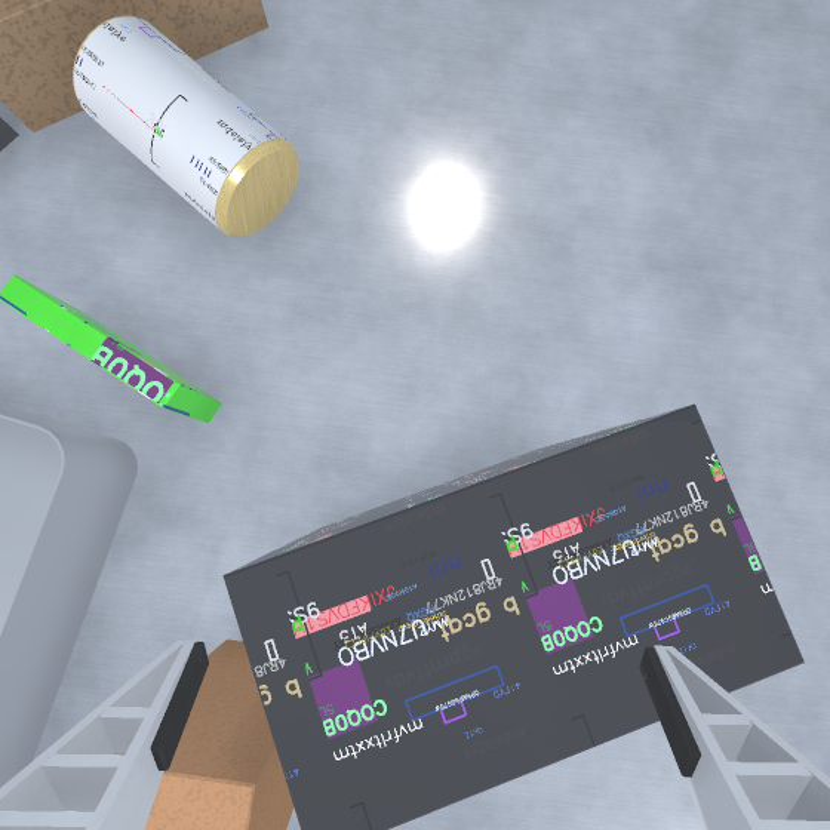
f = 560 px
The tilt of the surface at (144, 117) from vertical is 57 deg.
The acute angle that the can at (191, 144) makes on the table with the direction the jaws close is 41 deg.
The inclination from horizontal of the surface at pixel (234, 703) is 90 deg.
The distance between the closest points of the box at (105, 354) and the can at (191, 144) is 8.6 centimeters.
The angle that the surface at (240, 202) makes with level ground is 90 deg.
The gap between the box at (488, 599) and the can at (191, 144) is 18.3 centimeters.
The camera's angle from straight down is 8 deg.
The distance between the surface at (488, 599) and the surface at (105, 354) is 23.4 centimeters.
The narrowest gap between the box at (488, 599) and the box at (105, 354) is 9.6 centimeters.
